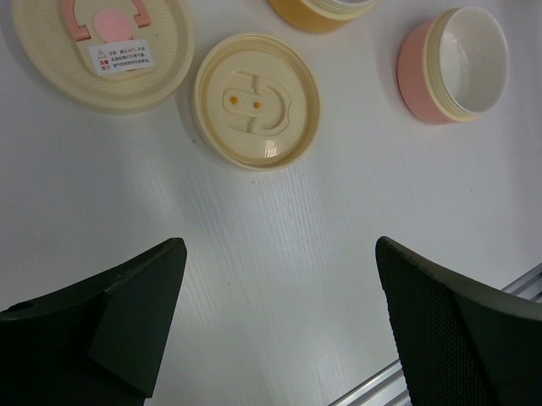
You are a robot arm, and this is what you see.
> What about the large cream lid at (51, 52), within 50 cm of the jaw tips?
yes
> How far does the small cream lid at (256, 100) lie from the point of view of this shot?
29 cm
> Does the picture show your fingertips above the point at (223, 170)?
no
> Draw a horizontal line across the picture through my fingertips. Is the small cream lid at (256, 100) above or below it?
above
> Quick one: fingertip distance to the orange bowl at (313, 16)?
22 cm
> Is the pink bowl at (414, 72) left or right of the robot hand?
right
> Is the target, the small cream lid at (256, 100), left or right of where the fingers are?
left
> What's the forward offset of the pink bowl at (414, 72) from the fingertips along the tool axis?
24 cm
